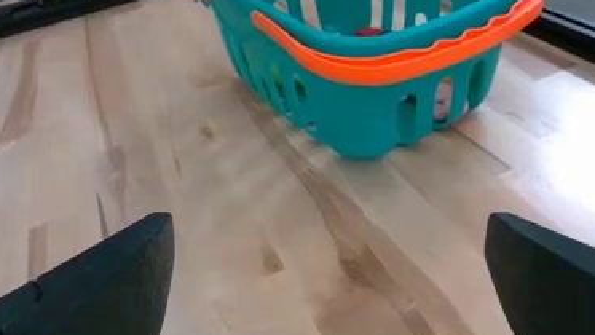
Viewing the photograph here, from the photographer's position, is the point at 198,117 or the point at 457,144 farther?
the point at 198,117

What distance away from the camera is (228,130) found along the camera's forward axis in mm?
383

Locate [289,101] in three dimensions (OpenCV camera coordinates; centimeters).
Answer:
(-0.5, -4.4, 34.3)

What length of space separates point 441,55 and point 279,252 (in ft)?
0.428

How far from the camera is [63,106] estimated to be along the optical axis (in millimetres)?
456

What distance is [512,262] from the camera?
0.108m

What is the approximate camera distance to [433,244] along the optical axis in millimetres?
266

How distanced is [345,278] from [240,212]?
8.1cm

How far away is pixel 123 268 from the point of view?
81 mm

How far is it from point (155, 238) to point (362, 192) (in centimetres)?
22.2

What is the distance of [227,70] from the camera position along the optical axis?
1.515ft

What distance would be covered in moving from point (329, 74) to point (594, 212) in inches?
6.06

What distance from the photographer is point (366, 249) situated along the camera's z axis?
271mm

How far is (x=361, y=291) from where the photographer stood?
25.0 centimetres

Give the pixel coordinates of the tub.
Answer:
[378, 29]

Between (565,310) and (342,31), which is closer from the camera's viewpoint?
(565,310)

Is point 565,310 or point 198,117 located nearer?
point 565,310

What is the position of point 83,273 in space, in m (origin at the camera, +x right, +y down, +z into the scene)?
(-0.032, 0.016, 0.077)
